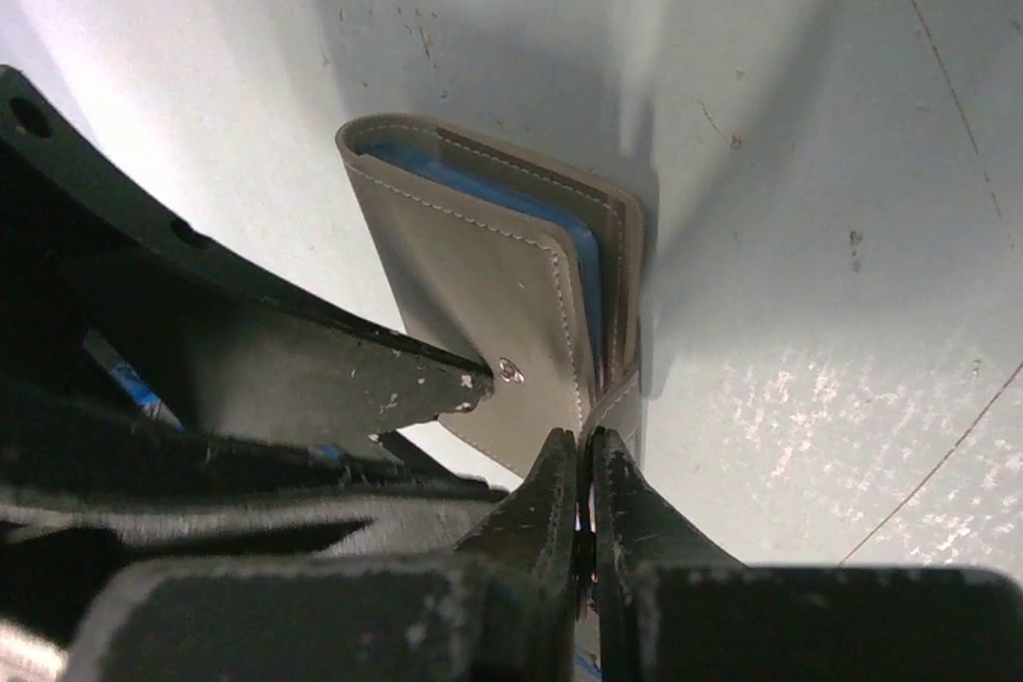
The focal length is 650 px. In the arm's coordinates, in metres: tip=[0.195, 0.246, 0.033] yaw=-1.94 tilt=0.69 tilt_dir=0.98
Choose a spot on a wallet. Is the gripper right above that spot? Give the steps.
Wallet: pixel (507, 234)
Where the gripper would land: (623, 406)
Gap right in the picture ~ -0.021 m
Gap up in the picture ~ 0.046 m
Picture right, in the arm's axes = (cos(yaw), sin(yaw)) = (cos(-1.94), sin(-1.94)) = (-0.361, -0.933)
Picture up, in the arm's axes = (-sin(yaw), cos(yaw)) = (0.933, -0.361)
Move = gap right * picture right + gap up * picture up = -0.021 * (-0.361, -0.933) + 0.046 * (0.933, -0.361) = (0.050, 0.003) m
Target = tip + move = (0.195, 0.246) + (0.050, 0.003) = (0.245, 0.249) m
Length of the move = sqrt(0.050**2 + 0.003**2) = 0.050 m
Lined up (within 0.02 m)? 0.050 >= 0.02, so no
